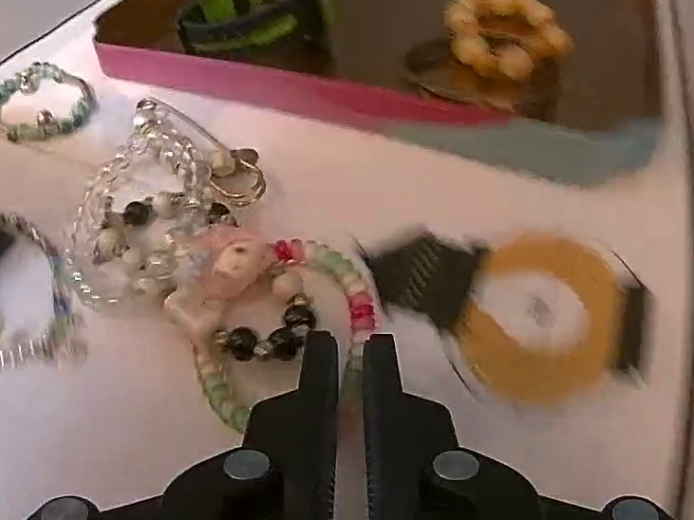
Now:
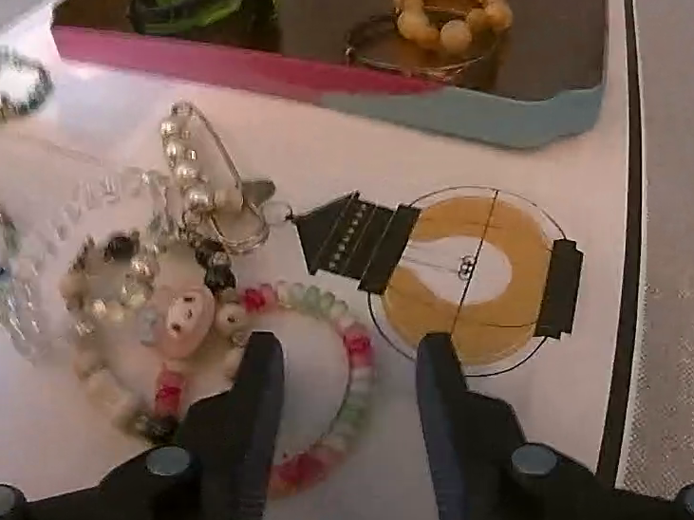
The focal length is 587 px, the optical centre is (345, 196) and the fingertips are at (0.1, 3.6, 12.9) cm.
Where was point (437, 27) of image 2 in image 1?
[495, 52]
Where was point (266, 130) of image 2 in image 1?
[325, 159]
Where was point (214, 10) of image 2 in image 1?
[266, 30]
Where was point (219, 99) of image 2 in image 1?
[274, 124]
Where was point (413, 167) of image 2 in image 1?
[479, 202]
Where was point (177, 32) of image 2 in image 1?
[228, 52]
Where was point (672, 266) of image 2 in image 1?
out of view
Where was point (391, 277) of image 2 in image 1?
[463, 315]
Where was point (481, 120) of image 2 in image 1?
[544, 153]
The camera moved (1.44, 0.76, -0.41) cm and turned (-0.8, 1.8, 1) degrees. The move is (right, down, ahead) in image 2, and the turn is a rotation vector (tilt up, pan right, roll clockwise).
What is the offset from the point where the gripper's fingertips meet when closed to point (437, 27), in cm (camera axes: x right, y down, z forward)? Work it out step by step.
In image 1: (495, 52)
Lens distortion: too large to triangulate
Depth by eye ~ 23.5 cm
Right of the camera ~ 3.8 cm
Down from the camera ~ -7.1 cm
From the fingertips = (right, down, depth) - fingertips = (3.8, -7.1, 23.5) - (0.1, 3.6, 12.9) = (3.7, -10.7, 10.6) cm
Would the fingertips close on that exact spot? no
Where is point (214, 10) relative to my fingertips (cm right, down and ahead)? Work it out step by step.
In image 1: (266, 30)
Lens distortion: too large to triangulate
Depth by eye ~ 23.0 cm
Right of the camera ~ -5.4 cm
Down from the camera ~ -7.7 cm
From the fingertips = (right, down, depth) - fingertips = (-5.4, -7.7, 23.0) - (0.1, 3.6, 12.9) = (-5.5, -11.3, 10.1) cm
Would the fingertips close on that exact spot? no
